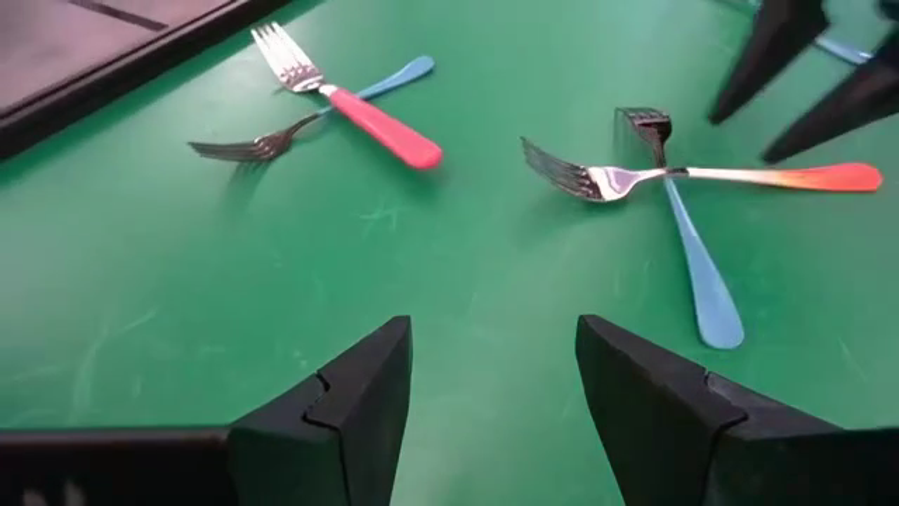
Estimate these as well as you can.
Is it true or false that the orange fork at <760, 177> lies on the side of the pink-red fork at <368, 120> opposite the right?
false
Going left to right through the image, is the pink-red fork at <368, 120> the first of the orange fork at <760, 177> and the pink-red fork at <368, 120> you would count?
yes
